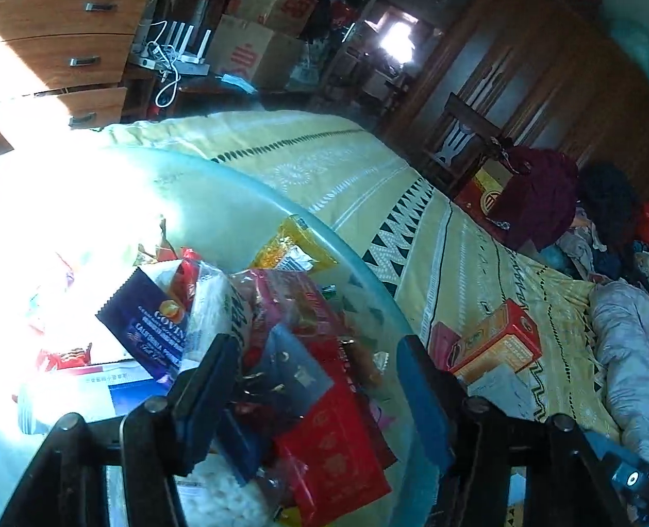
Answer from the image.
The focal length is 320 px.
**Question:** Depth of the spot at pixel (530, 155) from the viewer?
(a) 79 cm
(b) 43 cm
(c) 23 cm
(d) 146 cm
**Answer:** d

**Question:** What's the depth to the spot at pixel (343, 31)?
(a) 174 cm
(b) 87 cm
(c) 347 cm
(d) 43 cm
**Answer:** a

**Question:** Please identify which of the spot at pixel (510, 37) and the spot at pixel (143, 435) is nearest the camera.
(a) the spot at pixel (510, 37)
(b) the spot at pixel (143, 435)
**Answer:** b

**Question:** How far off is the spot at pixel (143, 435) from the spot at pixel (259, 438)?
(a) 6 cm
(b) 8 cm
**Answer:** b

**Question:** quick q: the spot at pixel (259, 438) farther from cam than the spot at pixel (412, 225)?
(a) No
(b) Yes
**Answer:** a

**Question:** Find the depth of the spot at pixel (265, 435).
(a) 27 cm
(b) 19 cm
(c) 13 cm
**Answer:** c

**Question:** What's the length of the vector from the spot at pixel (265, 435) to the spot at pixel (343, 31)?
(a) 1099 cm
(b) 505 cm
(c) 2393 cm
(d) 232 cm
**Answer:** d

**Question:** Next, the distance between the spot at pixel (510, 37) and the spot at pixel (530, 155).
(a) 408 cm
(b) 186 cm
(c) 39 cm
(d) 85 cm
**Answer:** d

